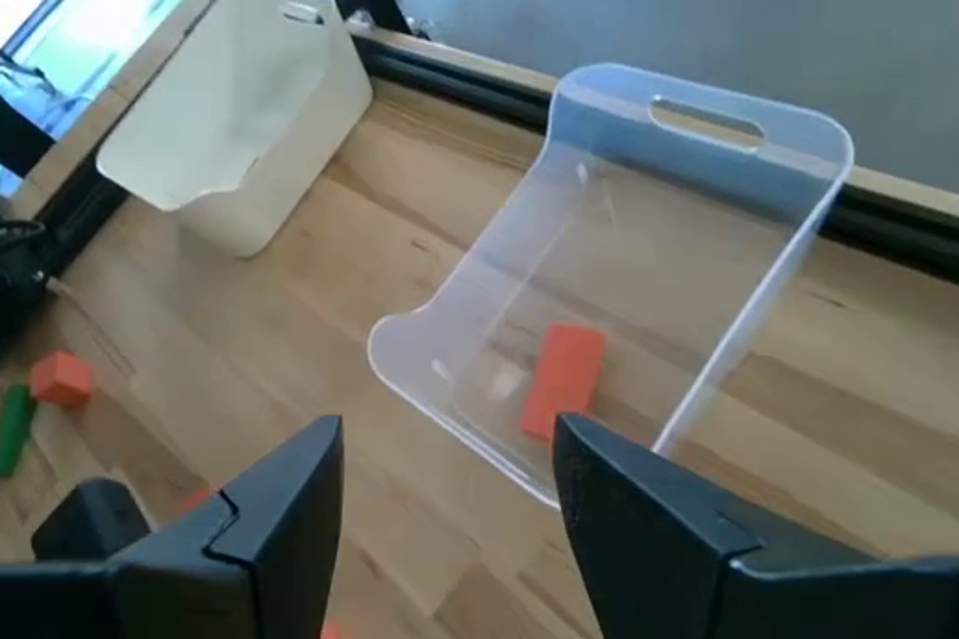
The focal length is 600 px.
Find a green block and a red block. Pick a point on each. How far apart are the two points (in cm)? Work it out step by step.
Green block: pixel (19, 406), depth ≈ 50.4 cm
Red block: pixel (60, 376), depth ≈ 47.1 cm
Offset in the image plane ≈ 6.0 cm
Depth offset = 50.4 − 47.1 = 3.3 cm
Distance = √(offset in the image plane² + depth offset²) = √(6.0² + 3.3²) = 6.8 cm
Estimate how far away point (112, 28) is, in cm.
270.8
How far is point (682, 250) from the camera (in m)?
0.339
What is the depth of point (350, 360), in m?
0.401
